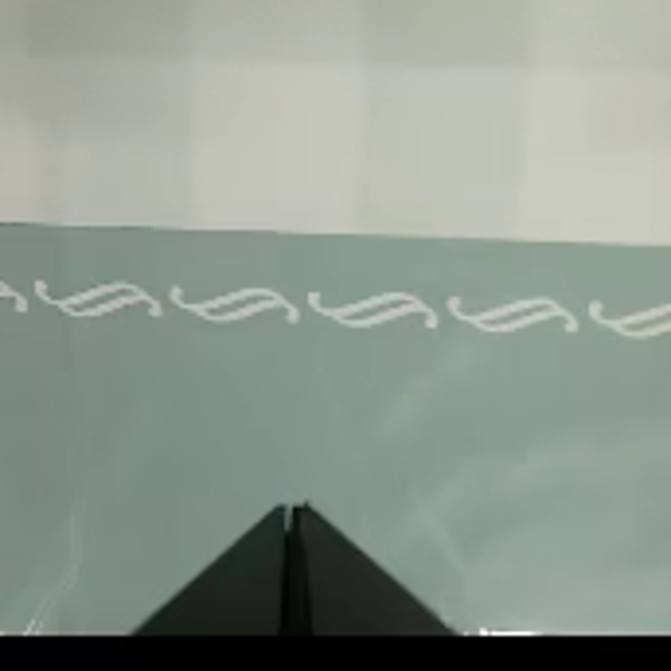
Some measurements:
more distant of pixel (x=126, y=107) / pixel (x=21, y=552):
pixel (x=21, y=552)
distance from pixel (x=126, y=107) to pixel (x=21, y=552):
13.5 centimeters
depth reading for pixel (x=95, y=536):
26.3 centimeters
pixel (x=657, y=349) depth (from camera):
25.0 centimeters
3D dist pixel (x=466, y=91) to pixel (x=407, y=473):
10.6 centimeters
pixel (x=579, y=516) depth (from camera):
26.3 centimeters
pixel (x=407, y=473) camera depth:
25.9 centimeters
